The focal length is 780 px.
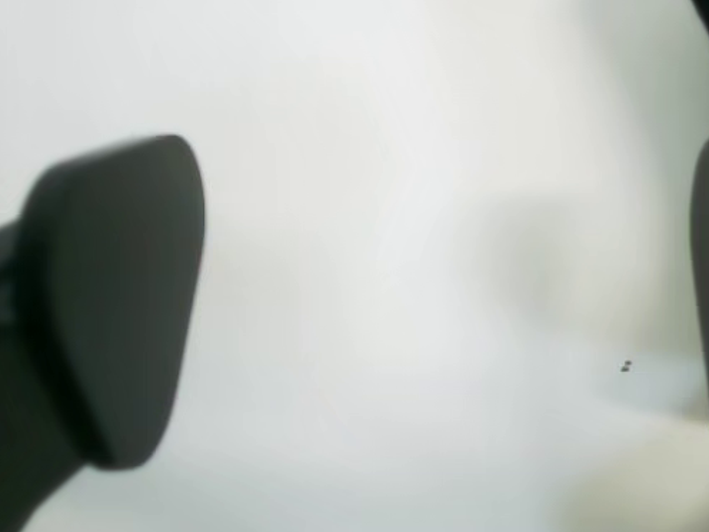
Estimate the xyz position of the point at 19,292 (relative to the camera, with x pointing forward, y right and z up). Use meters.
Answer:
(0.079, -0.031, -0.002)

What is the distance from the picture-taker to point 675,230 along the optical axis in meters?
0.17

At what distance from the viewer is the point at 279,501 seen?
0.841 feet

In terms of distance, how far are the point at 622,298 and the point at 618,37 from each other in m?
0.06

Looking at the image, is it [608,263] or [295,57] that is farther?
[295,57]

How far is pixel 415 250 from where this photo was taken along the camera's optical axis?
0.720ft

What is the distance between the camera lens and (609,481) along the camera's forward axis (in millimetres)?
180

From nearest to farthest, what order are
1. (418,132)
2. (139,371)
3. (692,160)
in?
(139,371) → (692,160) → (418,132)

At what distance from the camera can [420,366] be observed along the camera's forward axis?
21.8 cm

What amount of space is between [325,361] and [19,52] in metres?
0.21

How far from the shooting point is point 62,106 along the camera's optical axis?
333 mm

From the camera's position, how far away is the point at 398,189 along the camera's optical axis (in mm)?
223

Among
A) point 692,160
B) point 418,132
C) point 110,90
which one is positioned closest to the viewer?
point 692,160

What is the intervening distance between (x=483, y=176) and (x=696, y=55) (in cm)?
6.2

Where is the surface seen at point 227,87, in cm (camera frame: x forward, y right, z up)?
(27.0, -4.1, 6.0)

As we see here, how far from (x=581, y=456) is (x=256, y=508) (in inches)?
4.75

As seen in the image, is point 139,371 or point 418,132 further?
point 418,132

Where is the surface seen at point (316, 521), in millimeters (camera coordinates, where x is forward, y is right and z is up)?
(245, -10, -78)

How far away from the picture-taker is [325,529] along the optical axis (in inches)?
9.55

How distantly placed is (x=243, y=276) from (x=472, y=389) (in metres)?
0.09

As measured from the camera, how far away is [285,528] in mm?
254

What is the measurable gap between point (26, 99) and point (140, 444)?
290 mm
